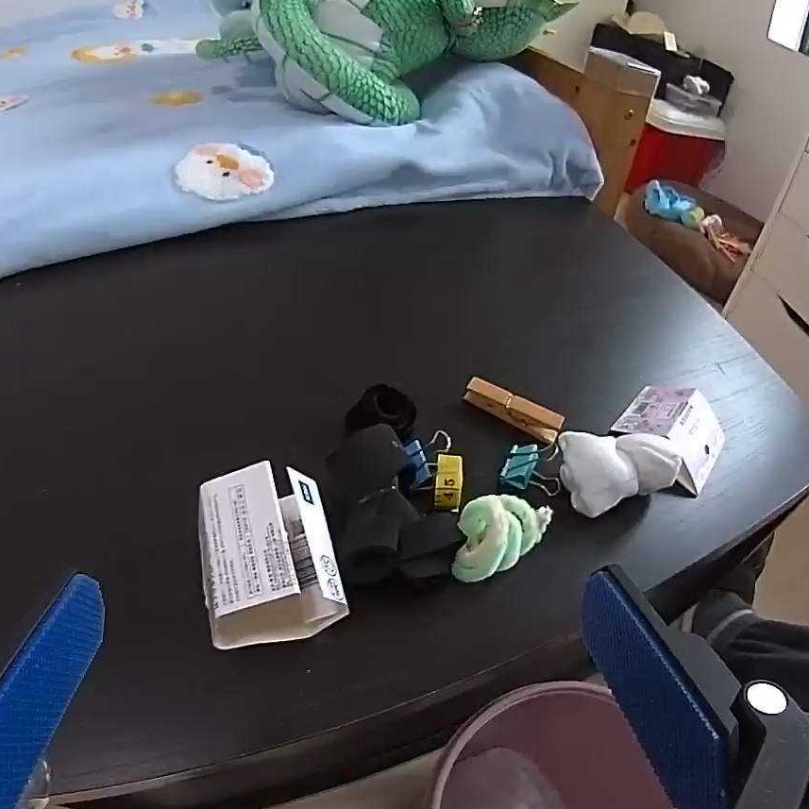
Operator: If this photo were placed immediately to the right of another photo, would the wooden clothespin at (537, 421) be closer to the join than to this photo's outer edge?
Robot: no
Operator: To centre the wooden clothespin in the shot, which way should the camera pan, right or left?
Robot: right
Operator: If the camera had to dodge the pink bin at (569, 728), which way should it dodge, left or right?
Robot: left
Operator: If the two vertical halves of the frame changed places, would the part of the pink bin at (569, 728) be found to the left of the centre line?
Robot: yes
